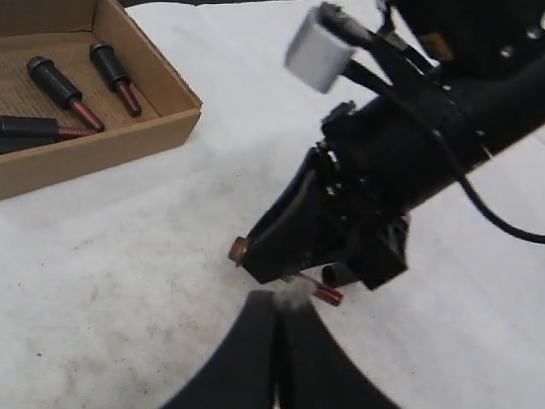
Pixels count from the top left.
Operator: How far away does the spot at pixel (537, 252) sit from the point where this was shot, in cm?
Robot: 52.2cm
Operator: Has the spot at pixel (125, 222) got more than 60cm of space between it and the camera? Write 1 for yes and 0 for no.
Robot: 0
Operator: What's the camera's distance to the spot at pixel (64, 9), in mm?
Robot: 400mm
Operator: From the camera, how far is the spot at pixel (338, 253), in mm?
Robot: 265mm
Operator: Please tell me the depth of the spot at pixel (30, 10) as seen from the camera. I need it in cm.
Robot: 38.2cm
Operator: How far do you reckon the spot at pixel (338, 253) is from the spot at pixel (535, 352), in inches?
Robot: 10.5in
